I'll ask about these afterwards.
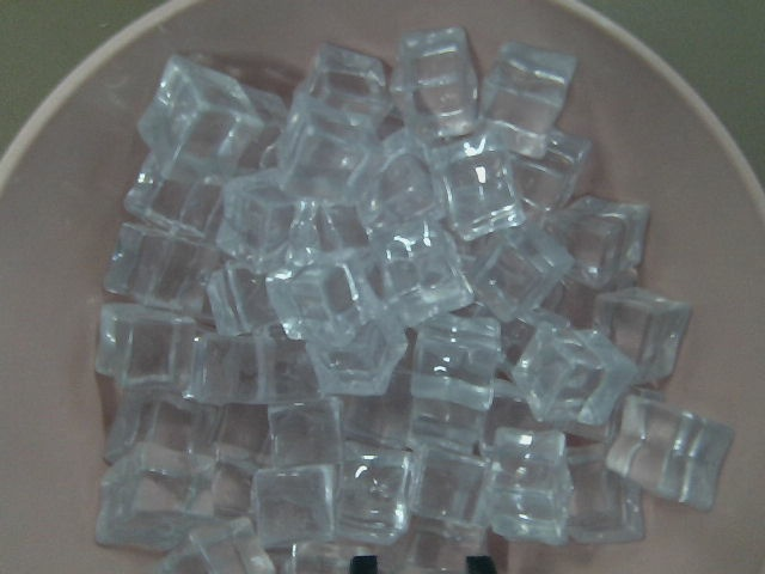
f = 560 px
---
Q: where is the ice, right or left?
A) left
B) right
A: B) right
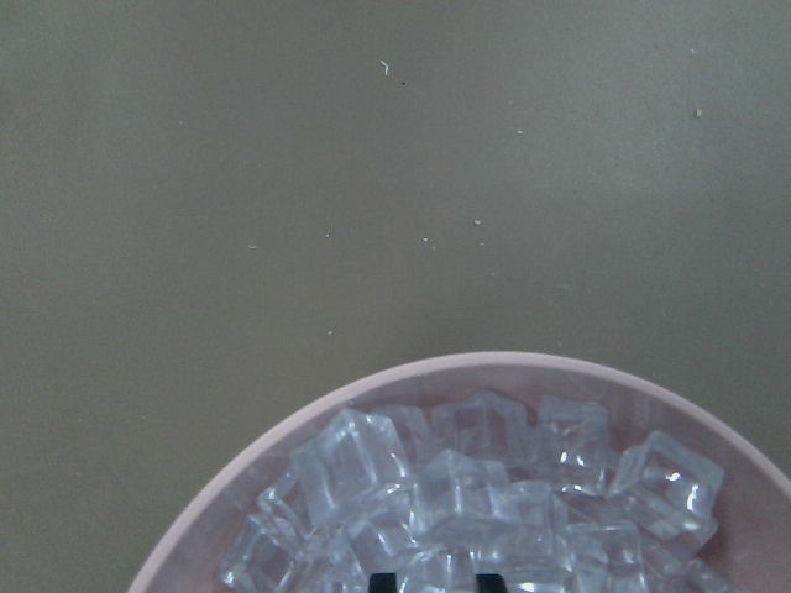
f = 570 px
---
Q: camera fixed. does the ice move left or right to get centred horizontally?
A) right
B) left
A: B) left
